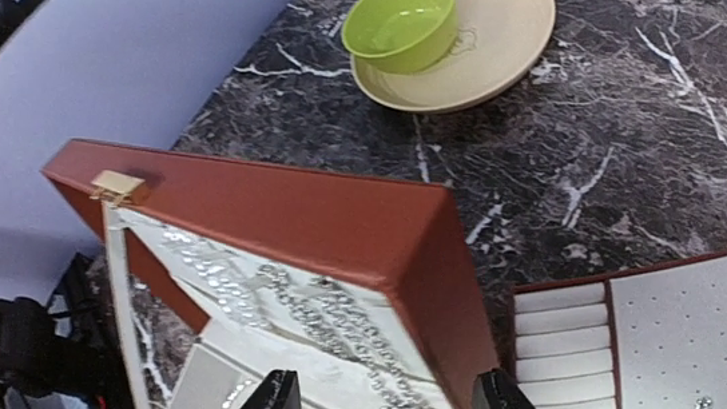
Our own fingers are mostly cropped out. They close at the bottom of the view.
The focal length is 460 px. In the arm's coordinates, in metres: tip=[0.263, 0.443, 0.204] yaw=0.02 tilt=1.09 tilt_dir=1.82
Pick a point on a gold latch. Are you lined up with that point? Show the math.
Gold latch: at (116, 187)
Spot straight below the gripper: (431, 399)
Gap right in the image ≈ -0.089 m
Gap up in the image ≈ 0.060 m
Image right, in the arm's axes = (cos(yaw), sin(yaw)) = (cos(0.02), sin(0.02)) = (1.000, 0.020)
Image up, in the arm's axes = (-sin(yaw), cos(yaw)) = (-0.020, 1.000)
Move = gap right * image right + gap up * image up = -0.089 * (1.000, 0.020) + 0.060 * (-0.020, 1.000) = (-0.090, 0.058) m
Goal = tip + move = (0.263, 0.443) + (-0.090, 0.058) = (0.173, 0.501) m
Distance to move = sqrt((-0.090)^2 + 0.058^2) = 0.107 m
Lined up (within 0.02 m)? 0.107 >= 0.02, so no
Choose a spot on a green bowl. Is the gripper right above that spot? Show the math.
Green bowl: at (401, 24)
Spot straight below the gripper: (431, 399)
Gap right in the image ≈ -0.061 m
Gap up in the image ≈ 0.354 m
Image right, in the arm's axes = (cos(yaw), sin(yaw)) = (cos(0.02), sin(0.02)) = (1.000, 0.020)
Image up, in the arm's axes = (-sin(yaw), cos(yaw)) = (-0.020, 1.000)
Move = gap right * image right + gap up * image up = -0.061 * (1.000, 0.020) + 0.354 * (-0.020, 1.000) = (-0.068, 0.353) m
Goal = tip + move = (0.263, 0.443) + (-0.068, 0.353) = (0.195, 0.796) m
Distance to move = sqrt((-0.068)^2 + 0.353^2) = 0.359 m
Lined up (within 0.02 m)? 0.359 >= 0.02, so no
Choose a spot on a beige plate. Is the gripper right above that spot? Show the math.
Beige plate: at (505, 3)
Spot straight below the gripper: (431, 399)
Gap right in the image ≈ 0.044 m
Gap up in the image ≈ 0.347 m
Image right, in the arm's axes = (cos(yaw), sin(yaw)) = (cos(0.02), sin(0.02)) = (1.000, 0.020)
Image up, in the arm's axes = (-sin(yaw), cos(yaw)) = (-0.020, 1.000)
Move = gap right * image right + gap up * image up = 0.044 * (1.000, 0.020) + 0.347 * (-0.020, 1.000) = (0.037, 0.348) m
Goal = tip + move = (0.263, 0.443) + (0.037, 0.348) = (0.300, 0.791) m
Distance to move = sqrt(0.037^2 + 0.348^2) = 0.350 m
Lined up (within 0.02 m)? 0.350 >= 0.02, so no
